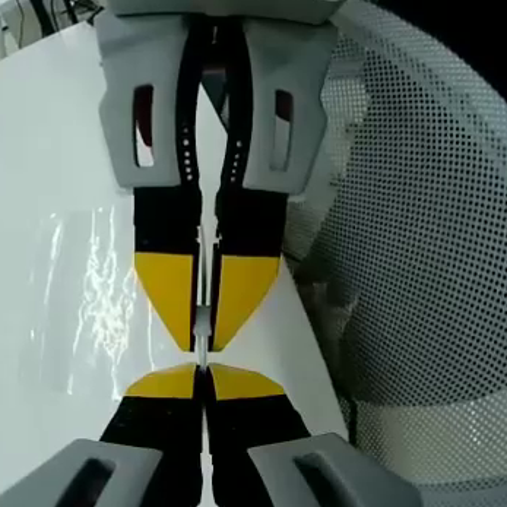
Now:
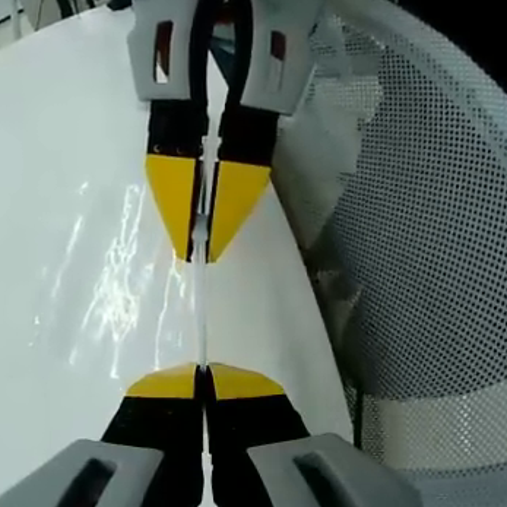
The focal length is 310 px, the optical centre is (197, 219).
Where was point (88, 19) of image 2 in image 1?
[69, 37]
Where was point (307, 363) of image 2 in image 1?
[303, 378]
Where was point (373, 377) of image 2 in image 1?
[372, 387]
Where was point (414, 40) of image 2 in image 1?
[399, 42]
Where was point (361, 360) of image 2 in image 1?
[359, 370]
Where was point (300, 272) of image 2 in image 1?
[288, 284]
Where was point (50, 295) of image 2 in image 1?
[42, 321]
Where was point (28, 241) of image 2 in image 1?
[17, 266]
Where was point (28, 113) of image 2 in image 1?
[13, 133]
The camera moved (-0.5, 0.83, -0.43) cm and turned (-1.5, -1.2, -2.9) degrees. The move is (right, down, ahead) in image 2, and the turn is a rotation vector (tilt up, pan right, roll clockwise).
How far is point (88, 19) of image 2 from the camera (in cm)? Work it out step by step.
Same point in image 1: (69, 37)
Lens distortion: too large to triangulate
Depth by eye ≈ 55.6 cm
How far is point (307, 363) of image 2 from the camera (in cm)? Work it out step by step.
Same point in image 1: (303, 378)
Lens distortion: too large to triangulate
Depth by eye ≈ 19.2 cm
